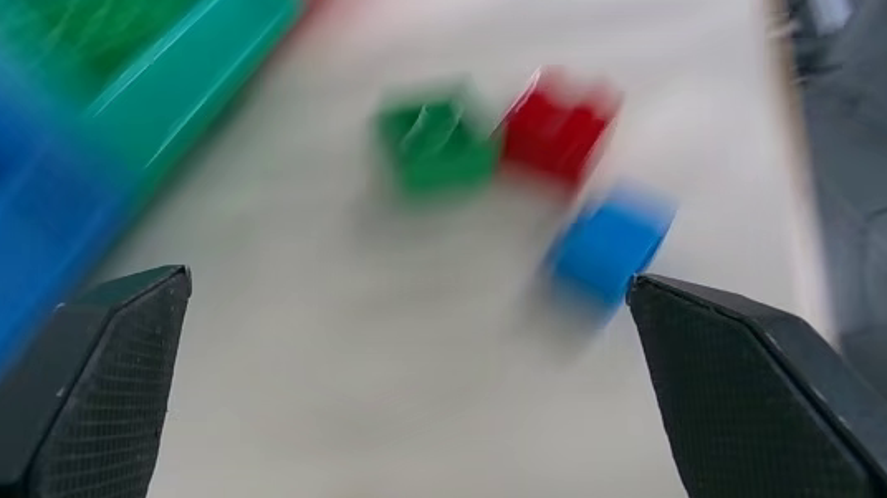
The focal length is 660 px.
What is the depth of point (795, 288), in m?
0.17
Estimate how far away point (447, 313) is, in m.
0.18
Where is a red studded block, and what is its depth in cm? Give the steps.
Pixel: (555, 126)
Edges: (510, 108), (600, 141)
Span in the image = sqrt((600 - 510)^2 + (141 - 108)^2) = 96 px
Physical span ≈ 3.1 cm
Depth = focal length * physical span / span in the image = 660 * 3.1 / 96 = 21.3 cm
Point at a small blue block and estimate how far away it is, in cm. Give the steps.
Pixel: (614, 237)
Edges: (577, 218), (644, 267)
Span in the image = sqrt((644 - 577)^2 + (267 - 218)^2) = 83 px
Physical span ≈ 2.4 cm
Depth = focal length * physical span / span in the image = 660 * 2.4 / 83 = 19.1 cm
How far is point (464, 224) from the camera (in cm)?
20.4
